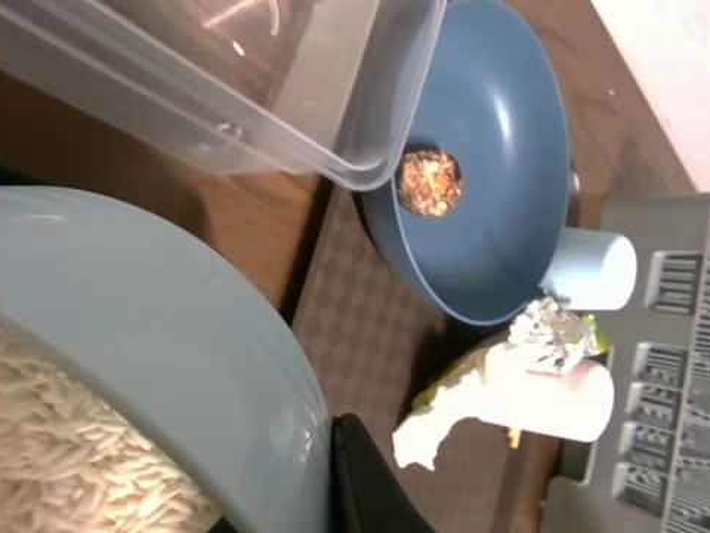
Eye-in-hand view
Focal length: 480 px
**Work out which of the spot at column 516, row 182 and the spot at column 620, row 230 is closer to the camera. Reply in plain English.**
I'd say the spot at column 516, row 182.

**is the spot at column 528, row 322 nearer to camera compared to the spot at column 484, row 495
Write 1 for yes and 0 for no.**
1

**Is the spot at column 448, row 37 located more distant from the camera compared to the spot at column 472, row 264? Write 1 for yes and 0 for no.**
0

